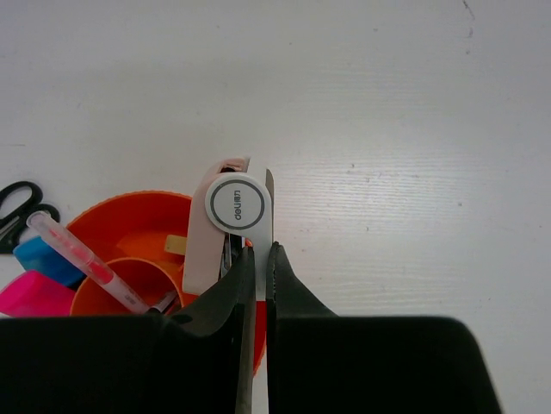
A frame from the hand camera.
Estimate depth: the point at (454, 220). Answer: 301 millimeters
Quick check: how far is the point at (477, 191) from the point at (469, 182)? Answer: 10 millimeters
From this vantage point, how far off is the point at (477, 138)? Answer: 316 millimeters
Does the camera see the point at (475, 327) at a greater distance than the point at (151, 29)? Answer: no
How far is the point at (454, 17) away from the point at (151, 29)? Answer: 308 millimeters
